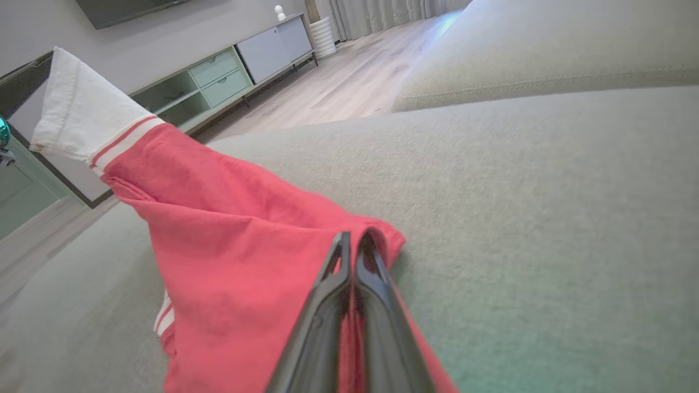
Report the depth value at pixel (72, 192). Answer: 1.64 m
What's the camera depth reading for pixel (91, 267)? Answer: 0.32 m
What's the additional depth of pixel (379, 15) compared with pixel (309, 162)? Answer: 2.87 m
